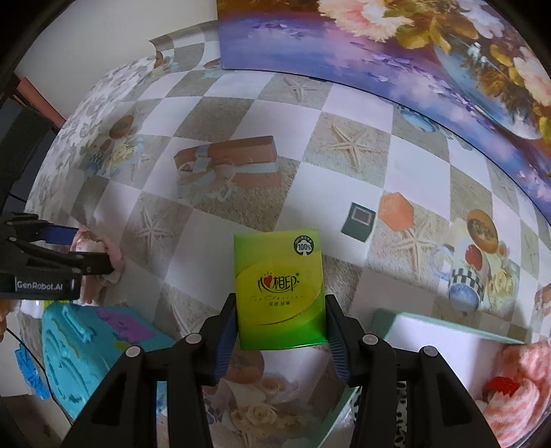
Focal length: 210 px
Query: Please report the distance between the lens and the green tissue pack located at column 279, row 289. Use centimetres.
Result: 10.0 centimetres
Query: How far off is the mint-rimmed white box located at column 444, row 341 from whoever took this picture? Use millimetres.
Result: 114 millimetres
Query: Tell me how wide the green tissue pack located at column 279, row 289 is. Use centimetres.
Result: 4.3 centimetres
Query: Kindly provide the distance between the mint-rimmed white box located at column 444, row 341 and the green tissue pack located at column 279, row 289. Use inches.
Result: 5.6 inches
